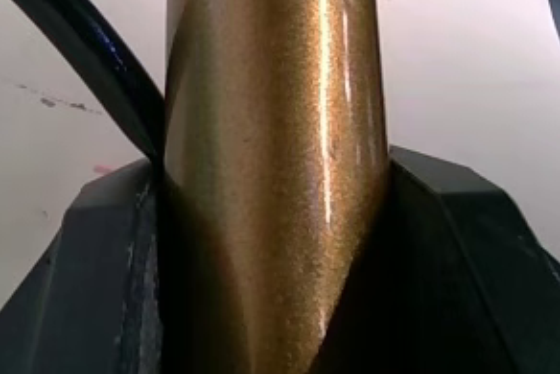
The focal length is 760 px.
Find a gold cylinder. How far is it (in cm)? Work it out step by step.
Pixel: (275, 89)
Opposite edges: (168, 102), (383, 105)
Span in pixels = sqrt((383 - 168)**2 + (105 - 102)**2) = 215 px
Real span ~ 2.5 cm
Distance from the camera = focal length * real span / span in pixels = 760 * 2.5 / 215 = 8.8 cm
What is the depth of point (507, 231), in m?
0.071
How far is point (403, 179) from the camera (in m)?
0.083
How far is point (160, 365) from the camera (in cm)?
7.9
